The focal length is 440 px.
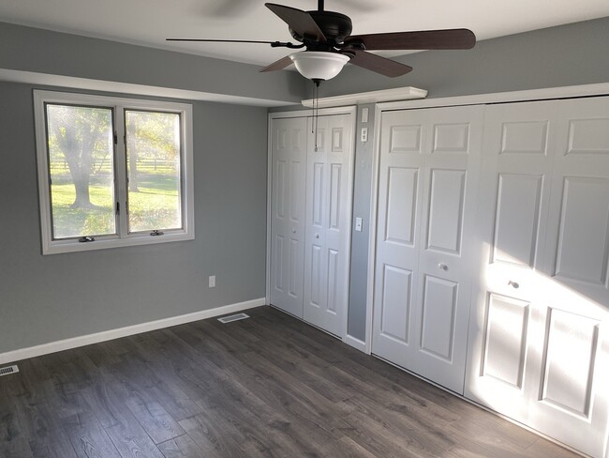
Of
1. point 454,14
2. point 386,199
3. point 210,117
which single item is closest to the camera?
point 454,14

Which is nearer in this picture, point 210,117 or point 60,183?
point 60,183

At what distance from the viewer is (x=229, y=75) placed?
3703 millimetres

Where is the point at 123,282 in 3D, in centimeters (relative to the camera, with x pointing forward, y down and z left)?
(397, 49, 163)

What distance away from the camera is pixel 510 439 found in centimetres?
269

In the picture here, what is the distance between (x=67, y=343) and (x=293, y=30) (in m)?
3.30

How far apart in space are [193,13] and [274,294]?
3109 mm

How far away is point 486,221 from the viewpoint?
2900 mm

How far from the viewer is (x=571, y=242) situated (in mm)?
2531

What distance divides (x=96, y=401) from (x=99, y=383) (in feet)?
0.81

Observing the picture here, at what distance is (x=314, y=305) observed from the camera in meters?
4.38

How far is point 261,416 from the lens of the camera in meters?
2.87

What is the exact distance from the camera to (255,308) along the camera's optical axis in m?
4.87

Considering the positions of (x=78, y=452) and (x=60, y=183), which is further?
(x=60, y=183)

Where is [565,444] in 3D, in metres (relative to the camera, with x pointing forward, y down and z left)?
(2.64, 1.29, -1.56)

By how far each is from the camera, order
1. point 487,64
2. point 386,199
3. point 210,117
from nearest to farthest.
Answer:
1. point 487,64
2. point 386,199
3. point 210,117

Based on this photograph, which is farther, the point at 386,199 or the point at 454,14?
the point at 386,199

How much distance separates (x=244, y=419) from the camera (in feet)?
9.30

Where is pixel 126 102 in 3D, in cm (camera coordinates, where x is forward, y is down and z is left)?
(378, -108, 152)

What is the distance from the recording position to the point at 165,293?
13.9ft

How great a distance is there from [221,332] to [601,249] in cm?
312

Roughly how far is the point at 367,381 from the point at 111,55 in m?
3.02

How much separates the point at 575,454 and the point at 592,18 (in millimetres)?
2450
